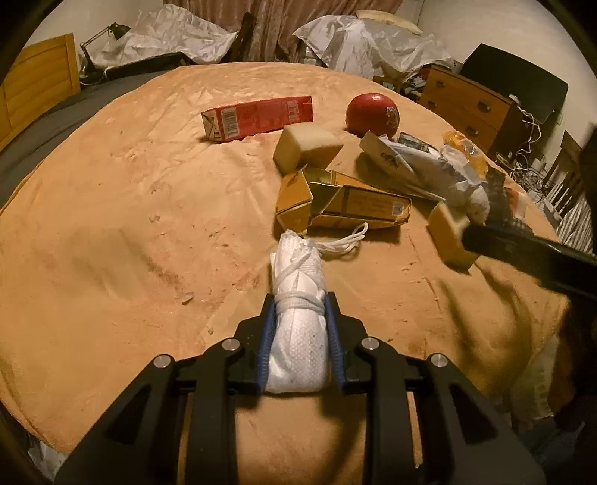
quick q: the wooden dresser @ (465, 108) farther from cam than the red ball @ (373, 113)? yes
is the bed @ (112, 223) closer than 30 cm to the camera yes
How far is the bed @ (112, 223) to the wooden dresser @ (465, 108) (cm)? 164.2 cm
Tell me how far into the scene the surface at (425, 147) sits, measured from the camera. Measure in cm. 24.5 cm
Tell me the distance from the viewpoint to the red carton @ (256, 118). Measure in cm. 21.8 cm
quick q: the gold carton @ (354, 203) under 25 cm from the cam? yes
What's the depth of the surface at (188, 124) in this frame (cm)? 25.1 cm
